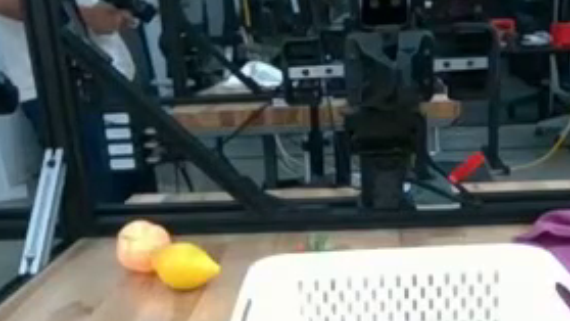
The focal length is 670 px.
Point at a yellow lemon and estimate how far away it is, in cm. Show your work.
Position in the image: (184, 266)
Edges: (165, 248), (202, 285)
Span in pixels = √((202 - 165)² + (285 - 248)²) = 52 px
Physical span ≈ 4.9 cm
Distance = focal length · physical span / span in pixels = 670 · 4.9 / 52 = 63.1 cm
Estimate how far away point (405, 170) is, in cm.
75.6
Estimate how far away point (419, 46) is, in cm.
54.8
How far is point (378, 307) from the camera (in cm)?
45.5
